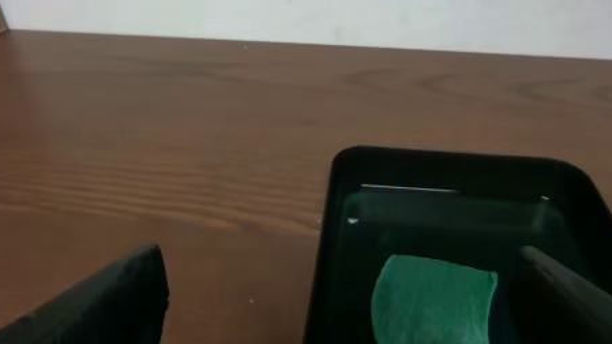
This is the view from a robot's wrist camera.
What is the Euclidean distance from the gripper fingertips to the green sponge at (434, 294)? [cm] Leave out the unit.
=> 17.1
